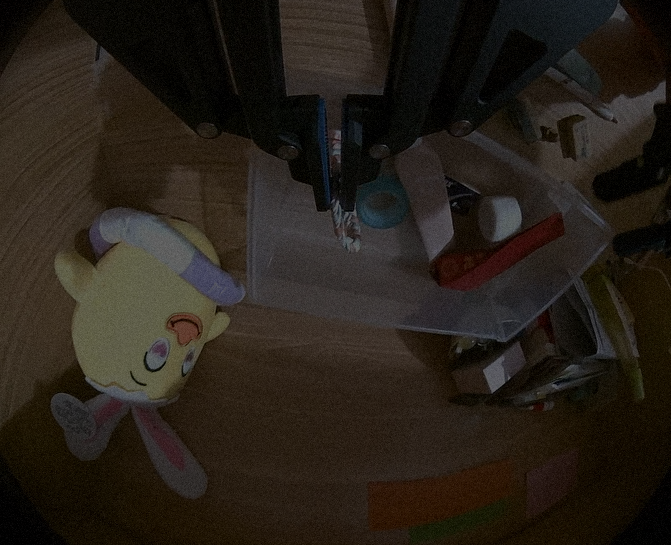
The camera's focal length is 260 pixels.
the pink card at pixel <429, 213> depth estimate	7.6 inches.
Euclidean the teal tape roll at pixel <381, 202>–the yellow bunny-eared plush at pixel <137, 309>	7.8 inches.
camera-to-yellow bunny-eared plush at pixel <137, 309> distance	5.6 inches.
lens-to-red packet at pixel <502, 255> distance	7.3 inches.
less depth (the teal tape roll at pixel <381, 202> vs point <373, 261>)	The teal tape roll at pixel <381, 202>.
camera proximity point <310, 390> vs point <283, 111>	Point <283, 111>.
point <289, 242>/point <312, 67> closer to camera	Point <312, 67>.
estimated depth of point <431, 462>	8.9 inches.
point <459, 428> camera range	10.2 inches.
